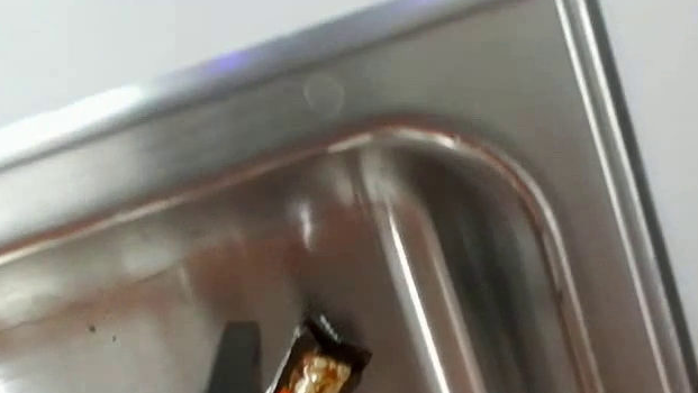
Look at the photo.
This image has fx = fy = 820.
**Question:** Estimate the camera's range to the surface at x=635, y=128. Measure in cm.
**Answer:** Around 25.7 cm.

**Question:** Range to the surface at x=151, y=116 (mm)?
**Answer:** Its depth is about 246 mm.

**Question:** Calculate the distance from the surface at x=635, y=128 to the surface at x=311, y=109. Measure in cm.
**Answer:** Best guess: 10.0 cm.

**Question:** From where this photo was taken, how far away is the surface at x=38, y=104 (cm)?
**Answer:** Looks like 24.8 cm.

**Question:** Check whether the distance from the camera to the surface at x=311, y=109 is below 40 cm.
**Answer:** yes

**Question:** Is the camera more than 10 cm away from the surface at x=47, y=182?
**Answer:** yes

